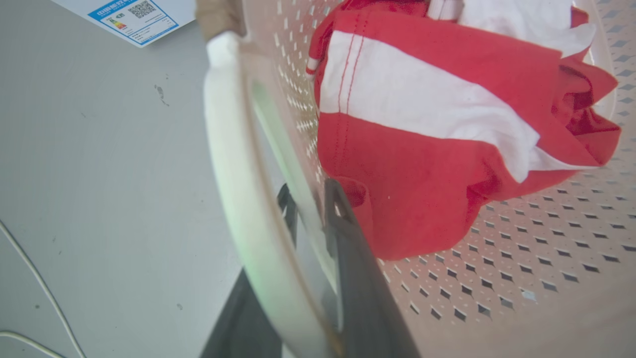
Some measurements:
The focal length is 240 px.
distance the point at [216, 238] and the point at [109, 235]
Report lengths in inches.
~8.4 in
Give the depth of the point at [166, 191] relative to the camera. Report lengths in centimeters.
Approximately 44.6 cm.
